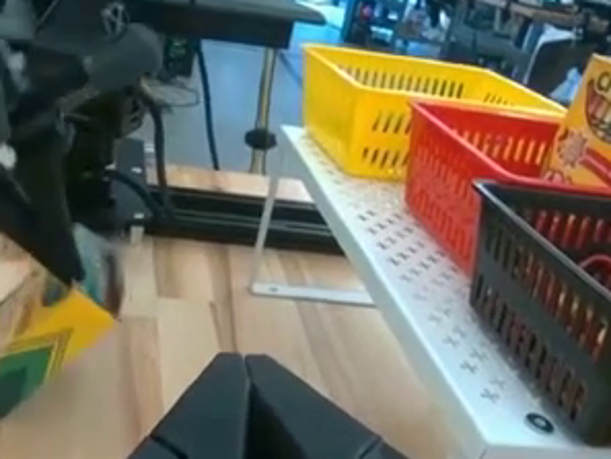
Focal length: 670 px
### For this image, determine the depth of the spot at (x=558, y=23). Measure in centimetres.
Seen from the camera, the spot at (x=558, y=23) lies at a depth of 413.3cm.

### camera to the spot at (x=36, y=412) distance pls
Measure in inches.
Relative to the camera, the spot at (x=36, y=412) sits at a depth of 14.1in.

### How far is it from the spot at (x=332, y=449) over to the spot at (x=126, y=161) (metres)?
distance from the spot at (x=332, y=449) to the spot at (x=126, y=161) is roughly 0.598m

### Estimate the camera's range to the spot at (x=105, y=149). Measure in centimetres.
Looking through the camera, the spot at (x=105, y=149) is about 55.6cm away.

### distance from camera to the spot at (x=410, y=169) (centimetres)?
Seen from the camera, the spot at (x=410, y=169) lies at a depth of 38.4cm.

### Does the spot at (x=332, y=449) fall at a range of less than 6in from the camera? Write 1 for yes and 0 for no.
1

